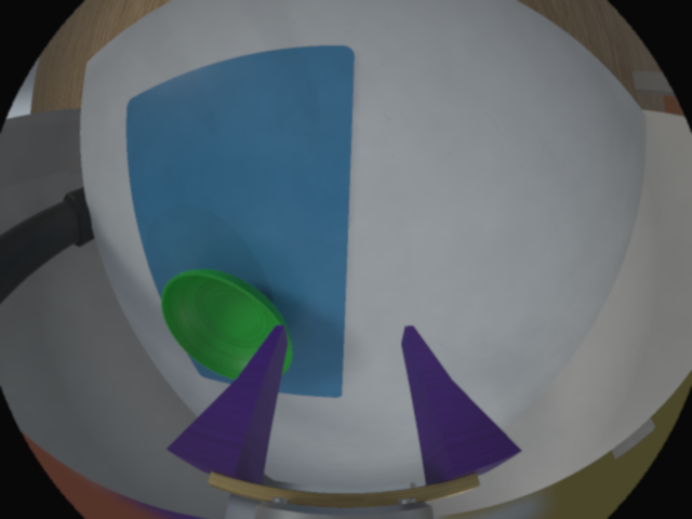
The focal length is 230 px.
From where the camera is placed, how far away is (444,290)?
220mm

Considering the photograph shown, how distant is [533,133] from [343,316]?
10.76 inches

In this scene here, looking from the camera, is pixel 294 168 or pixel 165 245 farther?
pixel 165 245

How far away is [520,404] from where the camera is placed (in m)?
0.39

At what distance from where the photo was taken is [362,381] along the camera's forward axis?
0.948ft

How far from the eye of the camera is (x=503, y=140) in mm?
152

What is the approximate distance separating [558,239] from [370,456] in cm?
68.3

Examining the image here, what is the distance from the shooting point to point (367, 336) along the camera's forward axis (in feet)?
0.81

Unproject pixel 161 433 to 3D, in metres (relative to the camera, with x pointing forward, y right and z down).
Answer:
(0.448, -0.652, 0.614)

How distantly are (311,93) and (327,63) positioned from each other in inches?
1.15

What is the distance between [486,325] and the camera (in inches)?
9.65

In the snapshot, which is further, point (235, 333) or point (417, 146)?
point (235, 333)

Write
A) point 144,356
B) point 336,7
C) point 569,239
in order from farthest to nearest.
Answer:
point 144,356, point 569,239, point 336,7

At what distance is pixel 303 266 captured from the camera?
0.21 metres

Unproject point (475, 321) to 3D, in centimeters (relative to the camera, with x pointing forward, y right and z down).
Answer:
(24.1, 15.7, 7.6)

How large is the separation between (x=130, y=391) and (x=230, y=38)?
846mm

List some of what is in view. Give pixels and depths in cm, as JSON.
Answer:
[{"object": "bowl", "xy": [220, 319], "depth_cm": 23.7}]

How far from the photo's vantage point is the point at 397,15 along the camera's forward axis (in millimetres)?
107
